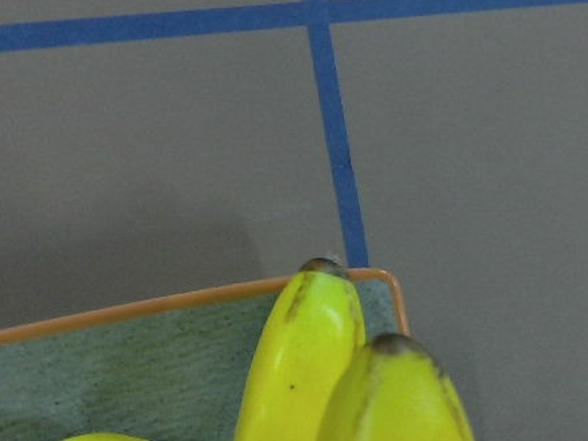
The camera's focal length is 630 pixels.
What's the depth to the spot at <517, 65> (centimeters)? 30.0 centimeters
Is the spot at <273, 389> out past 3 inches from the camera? yes
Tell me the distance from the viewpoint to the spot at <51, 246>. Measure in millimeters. 251 millimeters
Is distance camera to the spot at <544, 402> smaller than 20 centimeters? no
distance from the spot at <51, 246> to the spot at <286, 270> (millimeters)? 94 millimeters
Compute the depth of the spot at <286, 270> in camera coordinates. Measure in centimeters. 27.2 centimeters
